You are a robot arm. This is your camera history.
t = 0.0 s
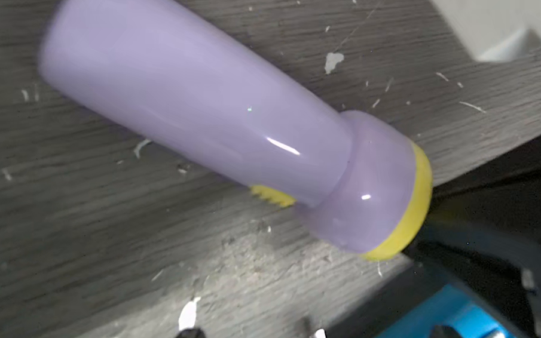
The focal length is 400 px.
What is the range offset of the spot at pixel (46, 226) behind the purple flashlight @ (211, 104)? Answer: around 21 mm
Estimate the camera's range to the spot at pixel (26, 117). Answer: around 122 mm
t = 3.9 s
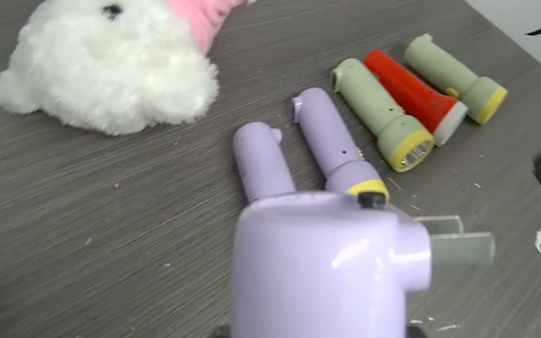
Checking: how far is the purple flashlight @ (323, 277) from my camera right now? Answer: around 73 mm
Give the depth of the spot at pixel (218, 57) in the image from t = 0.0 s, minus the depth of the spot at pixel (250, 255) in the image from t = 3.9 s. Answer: 30 mm
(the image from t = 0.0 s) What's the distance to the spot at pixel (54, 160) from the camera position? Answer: around 126 mm
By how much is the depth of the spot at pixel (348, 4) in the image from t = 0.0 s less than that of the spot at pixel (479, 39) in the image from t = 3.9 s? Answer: 400 mm
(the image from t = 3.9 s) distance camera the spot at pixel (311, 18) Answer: around 494 mm
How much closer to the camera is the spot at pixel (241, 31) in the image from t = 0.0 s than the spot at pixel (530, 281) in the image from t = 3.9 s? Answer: 196 mm
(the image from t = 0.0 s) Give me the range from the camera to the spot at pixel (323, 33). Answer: around 158 mm
